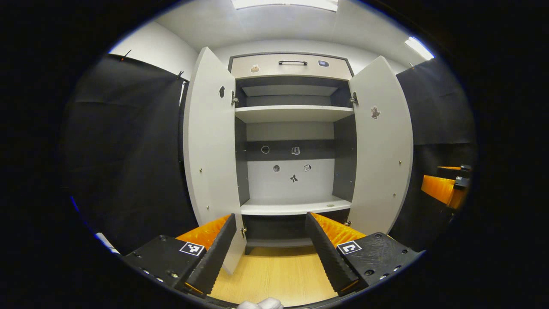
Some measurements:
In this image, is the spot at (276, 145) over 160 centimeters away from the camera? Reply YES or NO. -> NO
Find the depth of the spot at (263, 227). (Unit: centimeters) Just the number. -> 56.8
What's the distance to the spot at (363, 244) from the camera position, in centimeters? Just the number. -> 5.9
